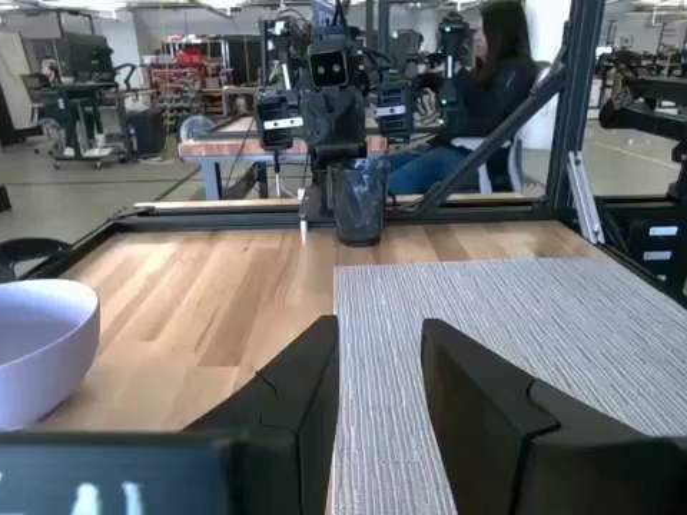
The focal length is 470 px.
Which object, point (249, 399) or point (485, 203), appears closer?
point (249, 399)

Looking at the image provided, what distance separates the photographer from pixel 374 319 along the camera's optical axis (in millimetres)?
501

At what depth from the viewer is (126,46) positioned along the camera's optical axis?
441.3cm

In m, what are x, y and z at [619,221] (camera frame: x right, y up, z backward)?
(0.483, 0.064, -0.803)

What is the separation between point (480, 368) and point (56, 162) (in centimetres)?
556.4

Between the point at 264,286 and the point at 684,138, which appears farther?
the point at 684,138

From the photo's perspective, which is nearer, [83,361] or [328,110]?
[83,361]

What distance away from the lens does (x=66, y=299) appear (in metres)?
0.40

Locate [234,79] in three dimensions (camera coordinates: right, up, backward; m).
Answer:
(-1.058, 1.723, -4.492)

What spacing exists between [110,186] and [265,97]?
4.15 meters

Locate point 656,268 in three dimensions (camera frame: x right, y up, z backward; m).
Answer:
(0.580, -0.020, -0.847)

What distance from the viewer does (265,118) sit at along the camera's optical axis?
22.45 inches

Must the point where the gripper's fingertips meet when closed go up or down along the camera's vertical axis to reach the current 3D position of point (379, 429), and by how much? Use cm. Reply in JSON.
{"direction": "down", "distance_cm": 10.9}

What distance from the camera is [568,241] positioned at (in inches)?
28.76

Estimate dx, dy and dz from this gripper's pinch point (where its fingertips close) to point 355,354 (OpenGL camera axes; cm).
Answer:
(0.0, -7.1, -32.9)

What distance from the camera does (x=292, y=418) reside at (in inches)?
2.39

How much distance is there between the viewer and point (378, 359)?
430mm

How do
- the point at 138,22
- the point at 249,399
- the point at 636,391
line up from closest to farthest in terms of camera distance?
1. the point at 249,399
2. the point at 636,391
3. the point at 138,22

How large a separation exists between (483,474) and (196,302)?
0.51m

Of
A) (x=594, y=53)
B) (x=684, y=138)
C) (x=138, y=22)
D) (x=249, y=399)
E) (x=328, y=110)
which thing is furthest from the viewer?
(x=138, y=22)

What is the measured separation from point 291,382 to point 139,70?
5.14 metres

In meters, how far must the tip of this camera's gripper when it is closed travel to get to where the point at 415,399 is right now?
0.29

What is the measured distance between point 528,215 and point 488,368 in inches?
32.43

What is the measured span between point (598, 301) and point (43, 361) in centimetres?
54.9

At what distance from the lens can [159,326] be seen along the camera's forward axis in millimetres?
496

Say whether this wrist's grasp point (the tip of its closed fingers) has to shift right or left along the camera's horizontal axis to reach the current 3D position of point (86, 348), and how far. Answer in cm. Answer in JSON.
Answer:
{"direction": "left", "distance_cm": 21.1}

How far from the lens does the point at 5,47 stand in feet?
13.81
